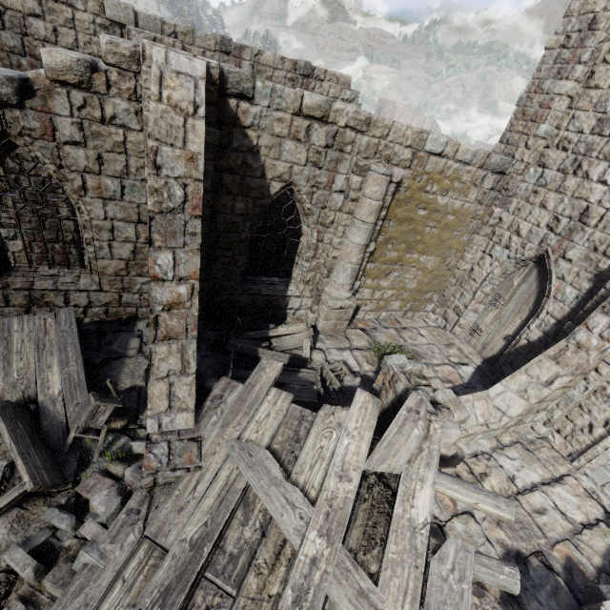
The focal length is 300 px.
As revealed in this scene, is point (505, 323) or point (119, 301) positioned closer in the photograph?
point (119, 301)

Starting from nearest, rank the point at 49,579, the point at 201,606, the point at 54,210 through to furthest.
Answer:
1. the point at 201,606
2. the point at 49,579
3. the point at 54,210

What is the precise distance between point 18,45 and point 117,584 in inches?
445

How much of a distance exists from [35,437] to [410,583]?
20.1 feet

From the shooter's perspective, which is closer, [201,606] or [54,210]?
[201,606]

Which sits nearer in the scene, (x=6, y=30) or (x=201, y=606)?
(x=201, y=606)

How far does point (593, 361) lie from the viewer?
23.0ft

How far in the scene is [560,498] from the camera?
274 inches

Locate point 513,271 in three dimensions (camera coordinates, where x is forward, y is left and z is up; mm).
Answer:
(9766, -6668, 1083)

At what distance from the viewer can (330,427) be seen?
4988mm

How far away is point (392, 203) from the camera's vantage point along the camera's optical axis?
339 inches

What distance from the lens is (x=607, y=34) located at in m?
7.39

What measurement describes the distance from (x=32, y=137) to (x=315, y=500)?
7.77 metres

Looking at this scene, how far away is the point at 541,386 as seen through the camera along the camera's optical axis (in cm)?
739

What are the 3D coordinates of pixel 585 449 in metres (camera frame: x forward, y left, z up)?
(7.70, -7.09, -3.65)

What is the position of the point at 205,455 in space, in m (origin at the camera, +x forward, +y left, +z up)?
(4.80, 1.57, -2.36)

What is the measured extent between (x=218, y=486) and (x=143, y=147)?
6.35 m

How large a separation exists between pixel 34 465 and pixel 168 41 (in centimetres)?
987

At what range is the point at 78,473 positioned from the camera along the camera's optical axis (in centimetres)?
510

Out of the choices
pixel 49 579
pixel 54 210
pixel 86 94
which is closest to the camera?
pixel 49 579

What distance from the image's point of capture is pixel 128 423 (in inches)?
235

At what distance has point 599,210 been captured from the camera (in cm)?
755

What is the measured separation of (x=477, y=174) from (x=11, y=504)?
12324mm
